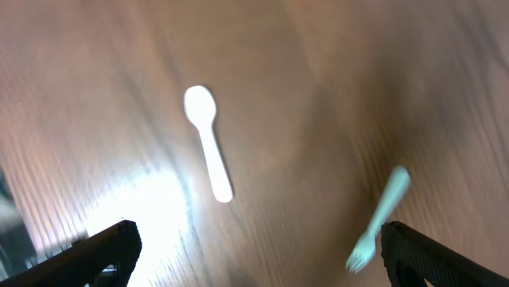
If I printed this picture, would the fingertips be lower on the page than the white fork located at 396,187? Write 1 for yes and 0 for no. 1.
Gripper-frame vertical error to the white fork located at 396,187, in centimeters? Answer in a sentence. The gripper's vertical error to the white fork located at 396,187, expressed in its own frame, is 14.9 centimeters down.
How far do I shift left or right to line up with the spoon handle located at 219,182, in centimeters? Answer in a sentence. Centering the tool tip on the spoon handle located at 219,182 calls for a sideways translation of 5.0 centimeters to the left.
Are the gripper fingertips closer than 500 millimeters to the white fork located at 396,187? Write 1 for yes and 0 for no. 1
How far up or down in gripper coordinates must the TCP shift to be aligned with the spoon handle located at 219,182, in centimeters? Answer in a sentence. For the arm to point straight at the spoon handle located at 219,182, its up/down shift in gripper coordinates is 13.1 centimeters down.
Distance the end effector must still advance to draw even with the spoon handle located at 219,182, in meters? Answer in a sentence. Along where the gripper points, the separation between its tips and the spoon handle located at 219,182 is 0.225 meters.
